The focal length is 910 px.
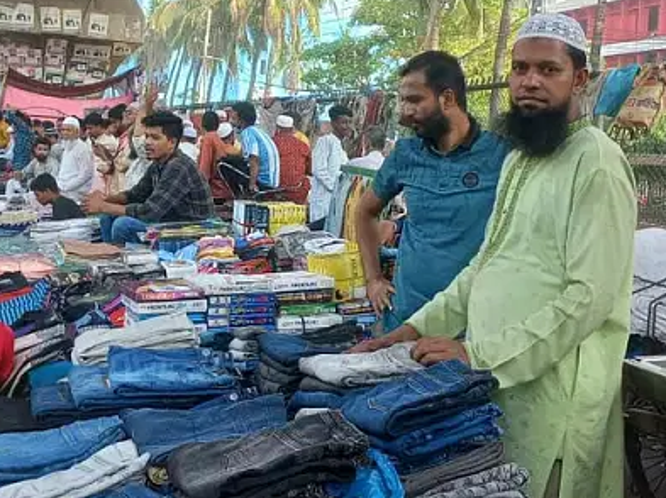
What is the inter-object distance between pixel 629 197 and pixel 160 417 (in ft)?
4.82

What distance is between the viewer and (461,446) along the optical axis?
7.66 ft

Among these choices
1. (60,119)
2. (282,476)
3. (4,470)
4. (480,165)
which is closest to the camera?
(282,476)

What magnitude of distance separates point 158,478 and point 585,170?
145 cm

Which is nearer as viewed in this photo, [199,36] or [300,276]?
[300,276]

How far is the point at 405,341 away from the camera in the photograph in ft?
9.67

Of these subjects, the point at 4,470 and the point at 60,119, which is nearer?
the point at 4,470

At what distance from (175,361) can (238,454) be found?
0.99 m

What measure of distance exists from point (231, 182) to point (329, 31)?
59214mm

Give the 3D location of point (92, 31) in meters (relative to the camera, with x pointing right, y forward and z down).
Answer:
(-3.46, 12.73, -3.12)

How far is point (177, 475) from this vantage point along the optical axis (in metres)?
2.03

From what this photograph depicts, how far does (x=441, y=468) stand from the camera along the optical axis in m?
2.26

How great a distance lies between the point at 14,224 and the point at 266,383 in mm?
4695

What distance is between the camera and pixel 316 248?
15.2 ft

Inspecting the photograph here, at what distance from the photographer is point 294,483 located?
2.00 meters

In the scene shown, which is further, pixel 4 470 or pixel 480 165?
pixel 480 165

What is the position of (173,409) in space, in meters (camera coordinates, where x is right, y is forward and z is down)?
(-0.47, 2.75, 0.47)

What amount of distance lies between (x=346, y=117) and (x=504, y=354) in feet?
31.7

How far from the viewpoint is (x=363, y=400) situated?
2341mm

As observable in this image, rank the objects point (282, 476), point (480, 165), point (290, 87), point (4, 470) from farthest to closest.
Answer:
point (290, 87)
point (480, 165)
point (4, 470)
point (282, 476)

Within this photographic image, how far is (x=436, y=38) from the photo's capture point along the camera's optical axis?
37.8 metres

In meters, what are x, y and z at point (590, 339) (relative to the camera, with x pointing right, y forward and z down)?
(0.74, 2.72, 0.25)

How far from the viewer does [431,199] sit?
3684 mm
